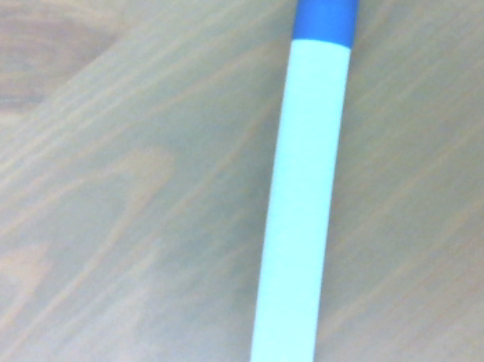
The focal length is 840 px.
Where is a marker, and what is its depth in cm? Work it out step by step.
Pixel: (284, 336)
Edges: (272, 170), (333, 177)
Apparent size = sqrt((333 - 272)^2 + (177 - 170)^2) = 61 px
Physical size: about 1.4 cm
Depth = focal length * physical size / apparent size = 840 * 1.4 / 61 = 19.3 cm
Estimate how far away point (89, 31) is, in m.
0.211
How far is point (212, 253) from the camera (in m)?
0.208
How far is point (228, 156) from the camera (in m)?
0.209
